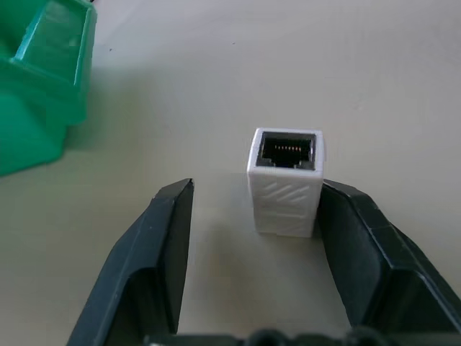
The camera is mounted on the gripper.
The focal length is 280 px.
**Can you tell how far the white coupler is from the camera? Use millimetres. Return JSON.**
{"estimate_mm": 80}

**Determine whether the white coupler is wider than 10 mm. Return JSON.**
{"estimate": true}

**Determine the length of the white coupler. Use millimetres. Return JSON.**
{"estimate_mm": 36}

